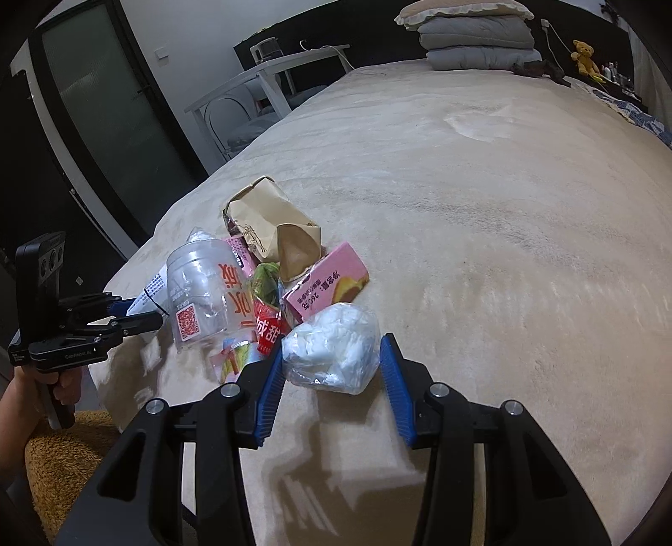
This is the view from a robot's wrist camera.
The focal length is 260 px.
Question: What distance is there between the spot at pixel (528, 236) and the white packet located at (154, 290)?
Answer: Around 33.0 centimeters.

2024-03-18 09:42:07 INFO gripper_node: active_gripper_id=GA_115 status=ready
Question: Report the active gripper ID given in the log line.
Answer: The active gripper ID is GA_115.

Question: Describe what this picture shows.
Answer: A black gripper with blue-lined jaws is positioned around a crumpled white plastic bundle beside a pile of empty packaging and a clear cup, while a hand holds another gripper at the left.

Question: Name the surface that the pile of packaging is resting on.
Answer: The packaging is resting on a bed with a beige cover.

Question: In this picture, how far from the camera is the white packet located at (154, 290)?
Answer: Around 19.5 centimeters.

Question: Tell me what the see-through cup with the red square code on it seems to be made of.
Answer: Clear plastic

